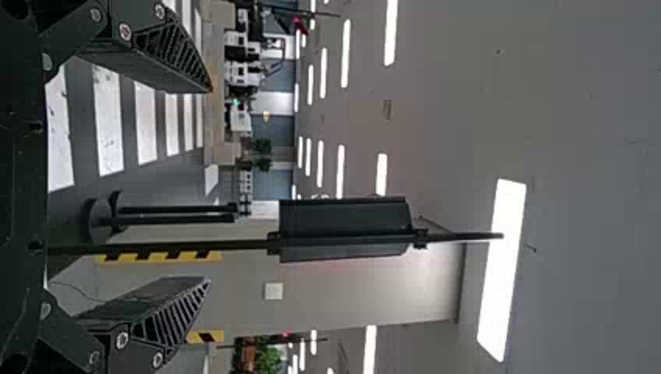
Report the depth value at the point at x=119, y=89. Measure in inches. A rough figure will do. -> Approximately 97 inches.
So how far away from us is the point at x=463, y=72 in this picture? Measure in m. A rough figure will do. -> The depth is 2.74 meters.
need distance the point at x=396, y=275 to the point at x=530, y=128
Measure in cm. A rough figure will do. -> About 136 centimeters, straight-line.
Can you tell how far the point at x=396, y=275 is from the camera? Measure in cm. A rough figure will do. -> The point at x=396, y=275 sits about 257 centimeters away.
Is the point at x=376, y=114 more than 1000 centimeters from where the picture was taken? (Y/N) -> N
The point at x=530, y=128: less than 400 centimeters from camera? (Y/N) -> Y
